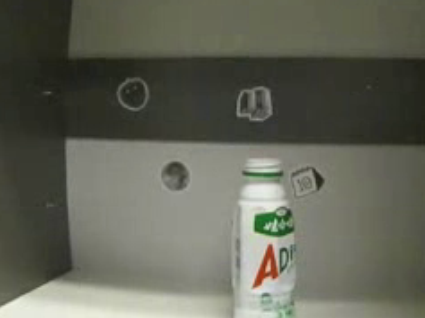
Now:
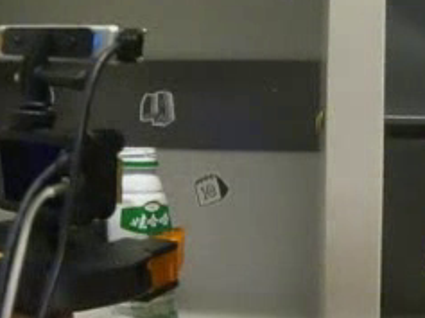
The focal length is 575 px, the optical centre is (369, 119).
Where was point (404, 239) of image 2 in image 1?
out of view
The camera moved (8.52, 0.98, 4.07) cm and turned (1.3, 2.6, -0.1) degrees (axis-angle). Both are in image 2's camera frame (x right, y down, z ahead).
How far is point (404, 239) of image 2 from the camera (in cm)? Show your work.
In image 1: out of view, so can't triangulate
Depth by eye ≈ 108.1 cm
